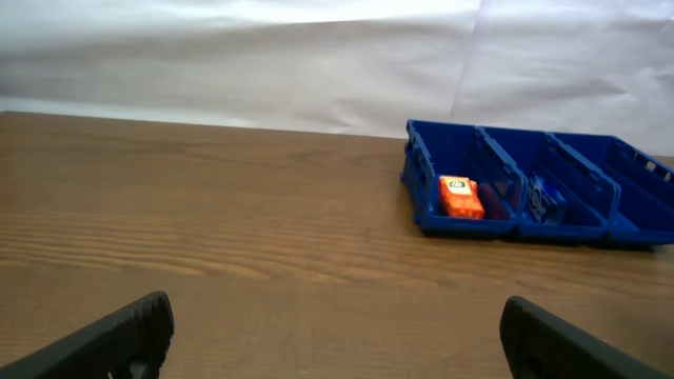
Moving straight along its axis, the tool tip reaches the level of the orange box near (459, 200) after 0.27 metres.
Measured from the fingertips, the blue mint pack is 0.39 metres away.
The lateral move that lines the hand up with the orange box is 0.13 metres to the right.
